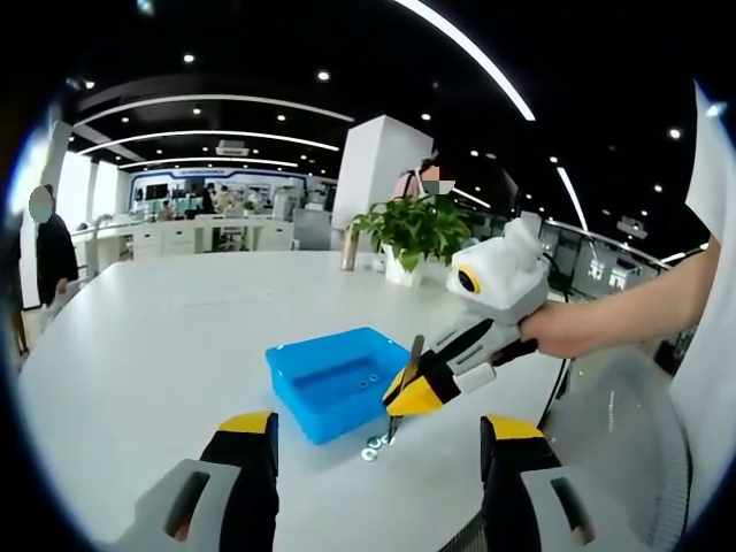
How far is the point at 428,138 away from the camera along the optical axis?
9.461 ft

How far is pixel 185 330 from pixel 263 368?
0.645 feet

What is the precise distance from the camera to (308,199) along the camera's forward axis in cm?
473.8

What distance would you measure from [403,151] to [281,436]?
336.1cm

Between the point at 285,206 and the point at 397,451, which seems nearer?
the point at 397,451

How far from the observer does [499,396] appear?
333 millimetres

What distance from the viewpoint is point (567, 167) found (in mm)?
2474

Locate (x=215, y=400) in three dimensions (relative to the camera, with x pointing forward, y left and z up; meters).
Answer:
(0.225, 0.203, -0.124)

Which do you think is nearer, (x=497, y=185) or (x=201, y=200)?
(x=497, y=185)

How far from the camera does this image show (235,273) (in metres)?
0.675

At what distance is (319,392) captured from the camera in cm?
28.6

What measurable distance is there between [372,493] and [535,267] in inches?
9.71

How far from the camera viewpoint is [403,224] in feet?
2.369

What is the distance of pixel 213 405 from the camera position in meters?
0.217

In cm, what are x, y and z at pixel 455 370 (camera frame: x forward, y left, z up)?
(18.6, -6.0, -5.9)

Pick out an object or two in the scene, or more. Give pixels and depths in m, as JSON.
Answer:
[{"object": "blue container", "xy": [328, 373], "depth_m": 0.323}]

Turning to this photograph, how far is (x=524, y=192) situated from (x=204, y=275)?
5.343m

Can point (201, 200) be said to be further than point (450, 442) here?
Yes
